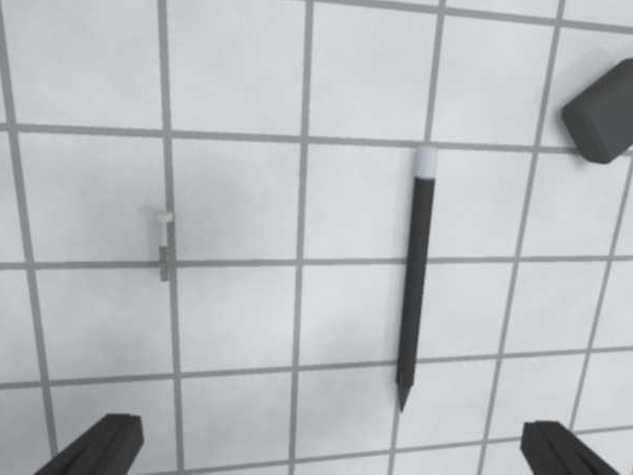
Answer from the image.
How does the arm need to move the fingertips, in the gripper frame, to reach the plug? Answer: The move is 109 mm to the right, 62 mm up and 97 mm forward.
Looking at the image, is the bolt situated on the gripper's left or right? Answer: left
What lateral and vertical jog brings the TCP onto the line toward the spot at pixel (602,129)? Answer: That's 104 mm to the right and 55 mm up.
So is the pen left of the fingers, or right of them? Answer: I'm going with right.
how far ahead of the gripper tips is the bolt along its axis Answer: It's 72 mm.
